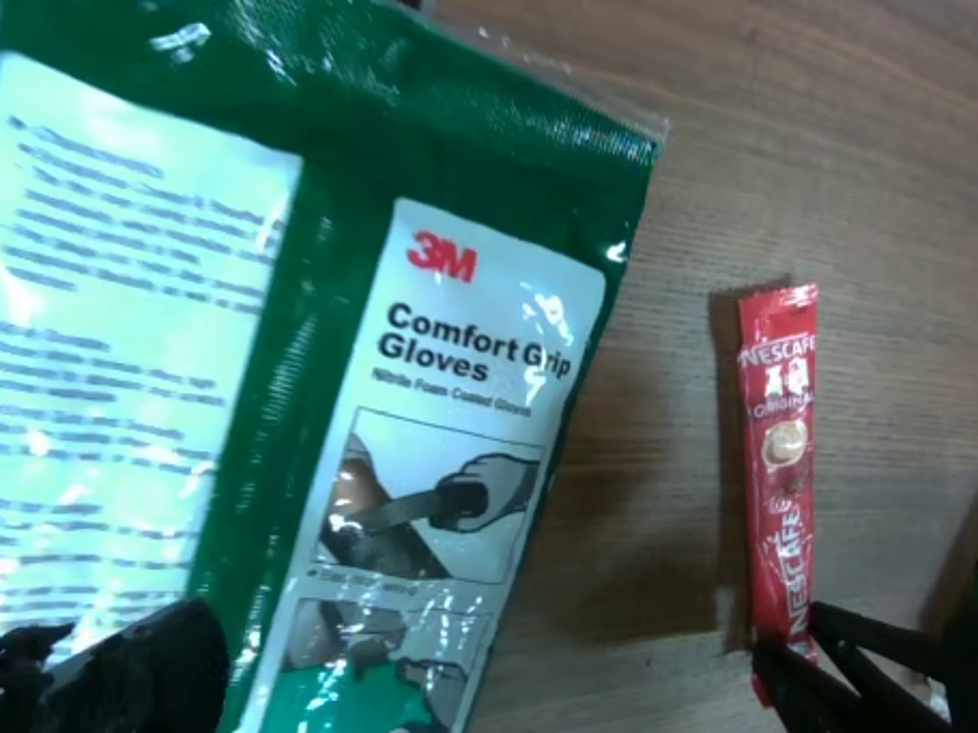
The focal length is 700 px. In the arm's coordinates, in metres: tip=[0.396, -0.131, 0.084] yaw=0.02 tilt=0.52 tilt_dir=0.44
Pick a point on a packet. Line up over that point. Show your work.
Packet: at (781, 310)
Where the gripper would land: (424, 457)
Error right in the image ≈ 0.117 m
Error up in the image ≈ 0.027 m
Image right, in the arm's axes = (cos(yaw), sin(yaw)) = (cos(0.02), sin(0.02)) = (1.000, 0.020)
Image up, in the arm's axes = (-sin(yaw), cos(yaw)) = (-0.020, 1.000)
Move = error right × image right + error up × image up = 0.117 × (1.000, 0.020) + 0.027 × (-0.020, 1.000) = (0.116, 0.029) m
New position = tip + move = (0.396, -0.131) + (0.116, 0.029) = (0.512, -0.102) m
Length of the move = √(0.116² + 0.029²) = 0.120 m
Lined up to begin with (within 0.02 m)? 0.120 ≥ 0.02, so no
